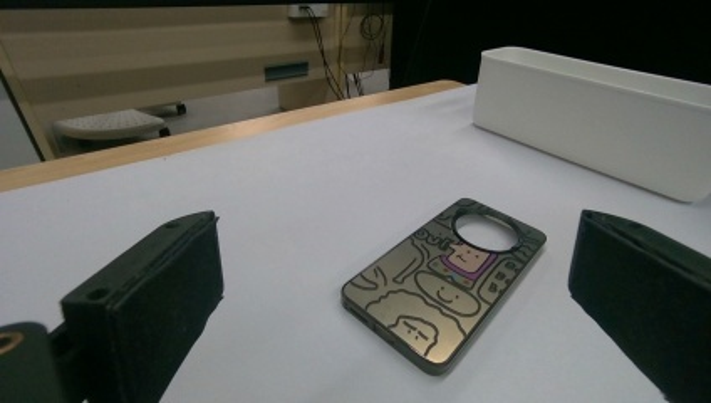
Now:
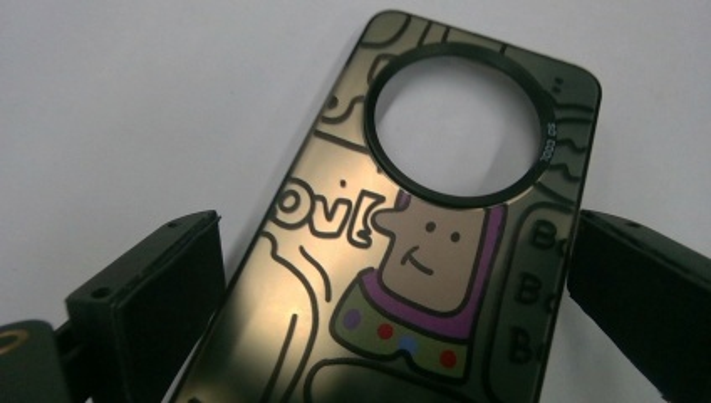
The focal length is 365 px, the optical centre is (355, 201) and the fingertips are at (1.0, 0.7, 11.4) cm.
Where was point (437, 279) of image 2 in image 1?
[467, 263]
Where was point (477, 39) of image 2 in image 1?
[500, 213]
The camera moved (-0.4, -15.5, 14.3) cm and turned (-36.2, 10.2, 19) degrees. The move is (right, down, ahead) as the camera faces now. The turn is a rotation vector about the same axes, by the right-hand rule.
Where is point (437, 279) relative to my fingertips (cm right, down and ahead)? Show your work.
In image 1: (467, 263)
Lens distortion: small
With the camera's turn undone = (467, 263) rotated by (36.2, -10.2, -19) degrees = (381, -10)
Parallax in y = -10 − 279 = -289 px
Pixels from centre = -10 − 201 = -211 px
Depth = (focal length × move down − pixels from centre × move ahead) / parallax = (365 × (-15.5) − (-211) × 14.3) / (-289) = (-5657.5 − (-3017.3)) / (-289) = -2640.2 / (-289) = 9.1 cm
Right of the camera = (x − centre x) × depth / focal length = (437 − 355) × 9.1 / 365 = 2.0 cm
Down from the camera = (y − centre y) × depth / focal length = (279 − 201) × 9.1 / 365 = 1.9 cm
From the fingertips = (right, down, depth) − fingertips = (2.0, 1.9, 9.1) − (1.0, 0.7, 11.4) = (1.0, 1.2, -2.3) cm
If I closed now, would that point be between the fingertips? yes
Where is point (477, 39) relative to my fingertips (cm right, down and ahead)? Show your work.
In image 1: (500, 213)
Lens distortion: small
With the camera's turn undone = (500, 213) rotated by (36.2, -10.2, -19) degrees = (405, -88)
Parallax in y = -88 − 39 = -127 px
Pixels from centre = -88 − 201 = -289 px
Depth = (focal length × move down − pixels from centre × move ahead) / parallax = (365 × (-15.5) − (-289) × 14.3) / (-127) = (-5657.5 − (-4132.7)) / (-127) = -1524.8 / (-127) = 12.0 cm
Right of the camera = (x − centre x) × depth / focal length = (477 − 355) × 12.0 / 365 = 4.0 cm
Down from the camera = (y − centre y) × depth / focal length = (39 − 201) × 12.0 / 365 = -5.3 cm
From the fingertips = (right, down, depth) − fingertips = (4.0, -5.3, 12.0) − (1.0, 0.7, 11.4) = (3.0, -6.0, 0.6) cm
If I closed now, would that point be between the fingertips? no
